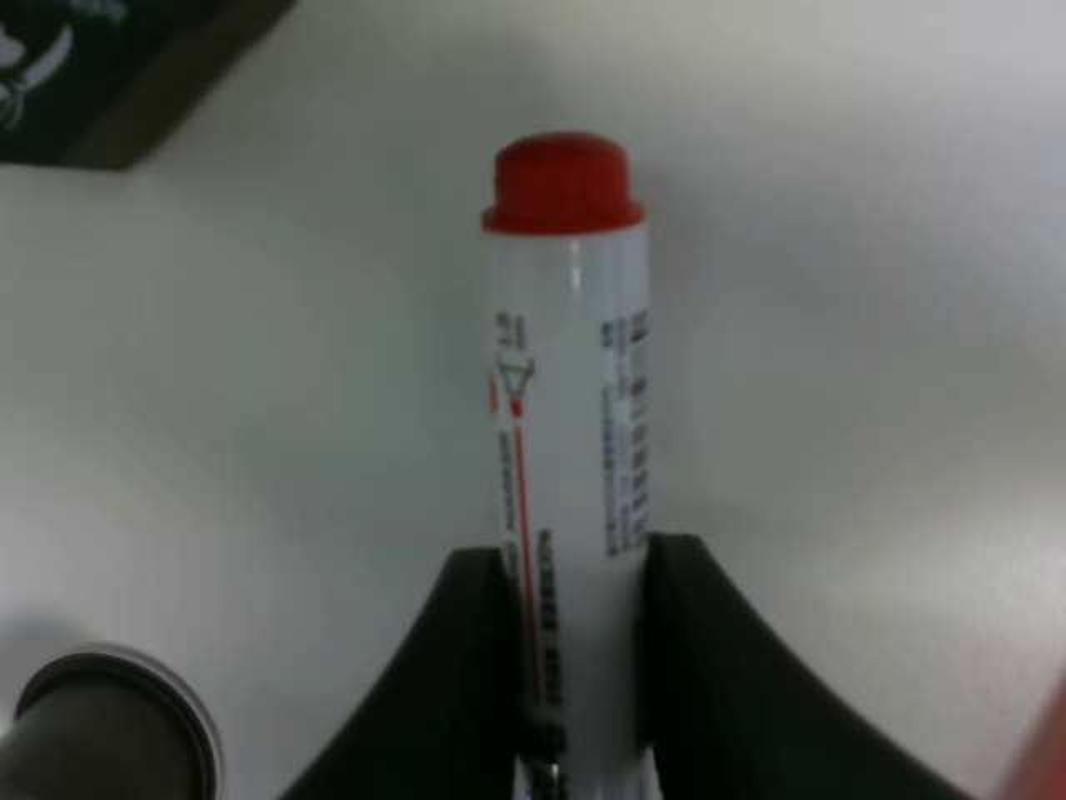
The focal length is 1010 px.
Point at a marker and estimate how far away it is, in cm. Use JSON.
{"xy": [563, 225], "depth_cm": 9.0}
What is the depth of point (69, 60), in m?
0.10
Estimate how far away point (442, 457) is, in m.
0.13
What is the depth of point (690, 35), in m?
0.12
